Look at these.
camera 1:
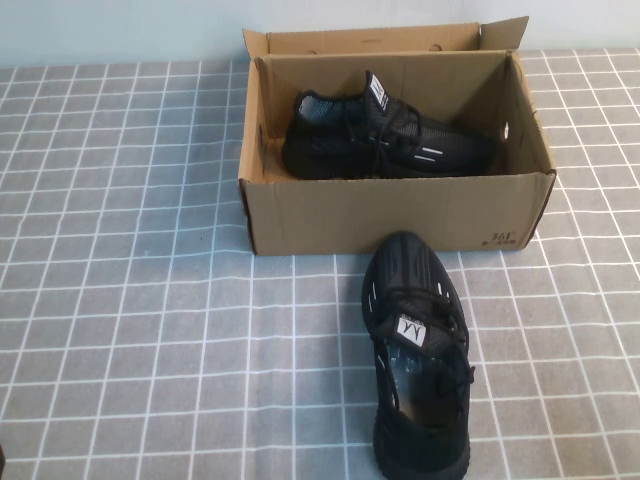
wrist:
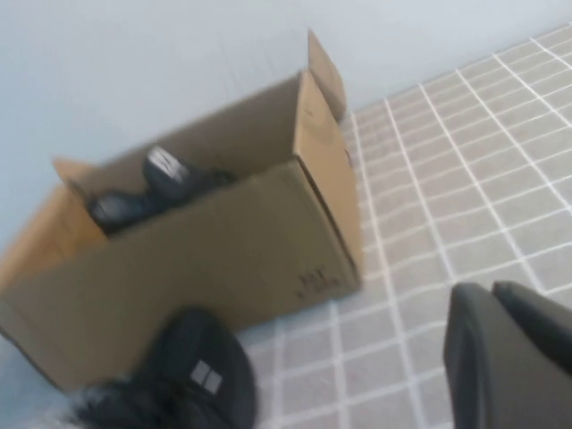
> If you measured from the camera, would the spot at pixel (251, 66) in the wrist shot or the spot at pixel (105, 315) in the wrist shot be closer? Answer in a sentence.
Depth-wise, of the spot at pixel (251, 66) in the wrist shot and the spot at pixel (105, 315) in the wrist shot, the nearer is the spot at pixel (105, 315) in the wrist shot.
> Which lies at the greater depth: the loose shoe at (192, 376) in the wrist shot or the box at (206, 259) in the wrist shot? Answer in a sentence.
Of the loose shoe at (192, 376) in the wrist shot and the box at (206, 259) in the wrist shot, the one sitting further away is the box.
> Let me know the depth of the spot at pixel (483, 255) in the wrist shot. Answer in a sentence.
The range from the camera to the spot at pixel (483, 255) in the wrist shot is 40.9cm.
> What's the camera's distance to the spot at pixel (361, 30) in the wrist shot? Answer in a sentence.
The picture puts the spot at pixel (361, 30) in the wrist shot at a depth of 69.8cm.
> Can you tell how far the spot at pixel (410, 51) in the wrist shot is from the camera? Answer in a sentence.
The spot at pixel (410, 51) in the wrist shot sits 71.3cm from the camera.
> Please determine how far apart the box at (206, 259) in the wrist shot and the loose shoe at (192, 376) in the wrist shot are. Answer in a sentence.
The loose shoe at (192, 376) in the wrist shot lies at a distance from the box at (206, 259) in the wrist shot of about 10.0cm.
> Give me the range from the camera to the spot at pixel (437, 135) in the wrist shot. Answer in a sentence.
The distance between the lens and the spot at pixel (437, 135) in the wrist shot is 59.3cm.
